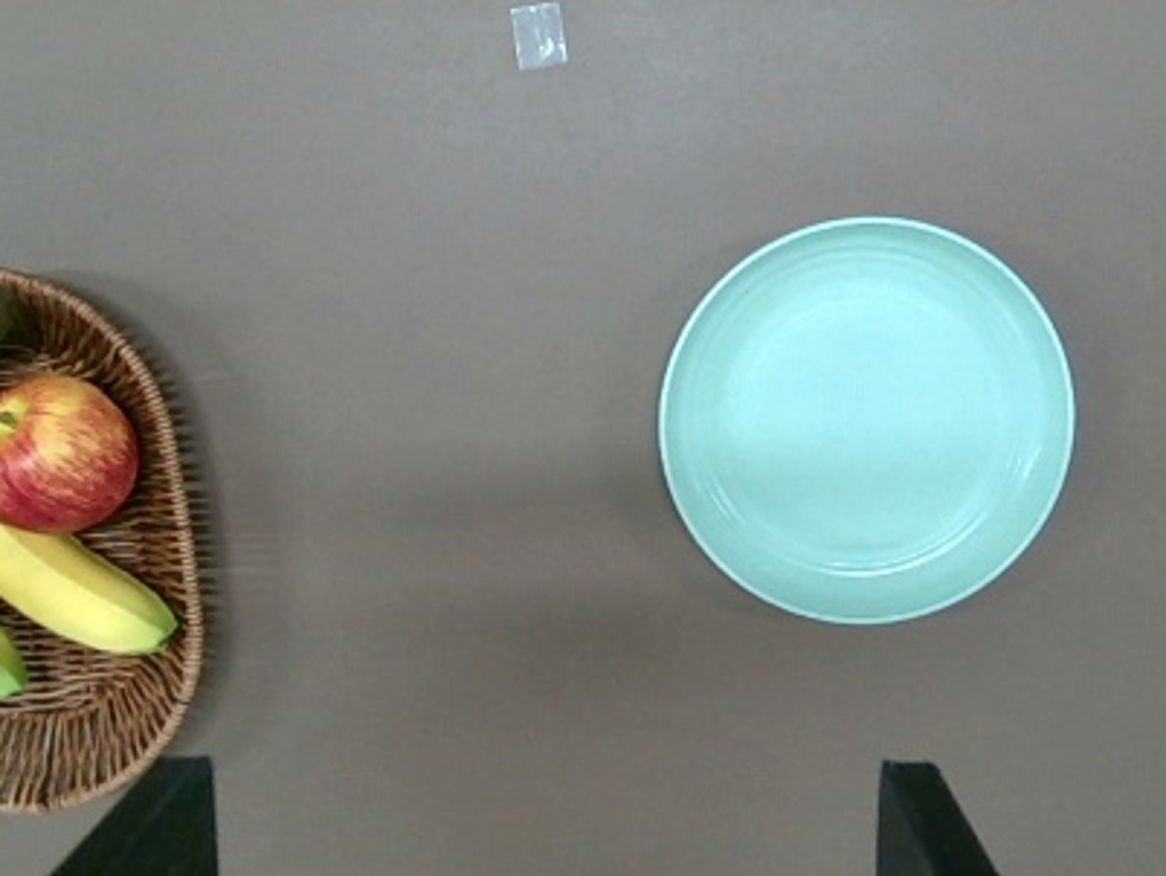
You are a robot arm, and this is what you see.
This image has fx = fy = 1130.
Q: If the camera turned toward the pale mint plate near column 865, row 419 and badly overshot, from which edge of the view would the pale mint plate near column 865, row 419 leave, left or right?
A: left
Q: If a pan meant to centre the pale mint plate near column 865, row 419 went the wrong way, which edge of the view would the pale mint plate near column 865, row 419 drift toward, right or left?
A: right
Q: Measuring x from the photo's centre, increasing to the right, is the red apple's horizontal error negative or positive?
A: negative
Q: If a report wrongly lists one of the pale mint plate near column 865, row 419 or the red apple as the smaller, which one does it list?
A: the pale mint plate
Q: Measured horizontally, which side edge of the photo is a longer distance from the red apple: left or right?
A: right
